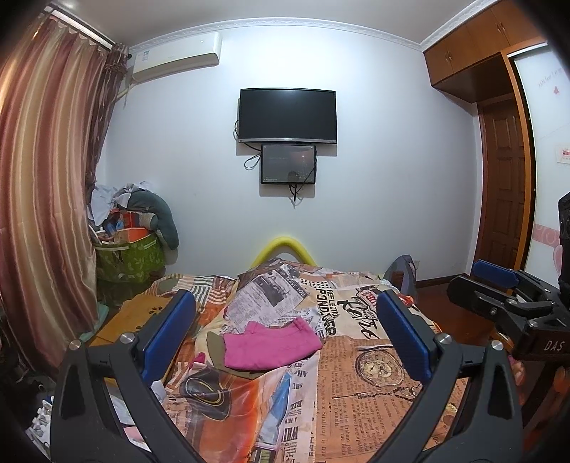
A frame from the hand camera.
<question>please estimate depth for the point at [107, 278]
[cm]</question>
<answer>120.8 centimetres</answer>
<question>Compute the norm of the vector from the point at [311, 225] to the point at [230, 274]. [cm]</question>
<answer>77.1 centimetres</answer>
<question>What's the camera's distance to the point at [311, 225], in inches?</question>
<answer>66.9 inches</answer>
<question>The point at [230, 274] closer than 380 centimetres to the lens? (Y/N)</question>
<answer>Y</answer>
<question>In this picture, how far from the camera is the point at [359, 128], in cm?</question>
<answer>155.8 centimetres</answer>
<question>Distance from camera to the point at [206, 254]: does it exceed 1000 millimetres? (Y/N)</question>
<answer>Y</answer>
